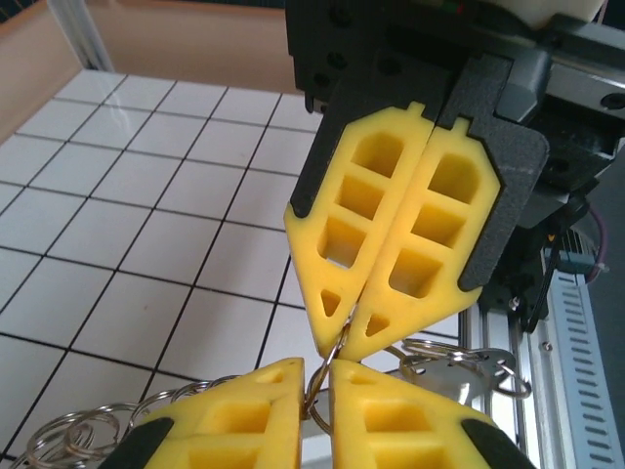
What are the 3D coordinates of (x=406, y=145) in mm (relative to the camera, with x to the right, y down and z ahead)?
(23, -22, 92)

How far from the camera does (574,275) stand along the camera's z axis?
44.8 centimetres

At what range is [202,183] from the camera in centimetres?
54.7

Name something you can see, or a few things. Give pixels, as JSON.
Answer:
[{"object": "flat silvery key", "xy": [459, 373]}, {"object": "keyring", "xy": [338, 344]}]

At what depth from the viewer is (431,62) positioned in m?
0.100

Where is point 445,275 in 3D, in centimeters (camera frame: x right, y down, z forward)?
(3.2, 0.9, 9.1)

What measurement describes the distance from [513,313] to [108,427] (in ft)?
1.391

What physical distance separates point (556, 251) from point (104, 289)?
0.492 m

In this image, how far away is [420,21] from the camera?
3.75 inches

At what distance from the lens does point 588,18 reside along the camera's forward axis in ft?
0.307

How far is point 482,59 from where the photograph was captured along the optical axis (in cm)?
9.1

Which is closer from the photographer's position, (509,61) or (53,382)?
(509,61)

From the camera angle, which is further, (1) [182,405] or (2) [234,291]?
(2) [234,291]

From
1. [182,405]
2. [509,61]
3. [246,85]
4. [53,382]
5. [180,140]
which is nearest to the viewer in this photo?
[182,405]

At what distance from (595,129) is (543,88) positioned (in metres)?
0.033

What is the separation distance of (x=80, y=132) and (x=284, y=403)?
0.690 meters

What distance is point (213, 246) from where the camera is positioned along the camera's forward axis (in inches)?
18.92

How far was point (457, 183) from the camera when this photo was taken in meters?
0.096
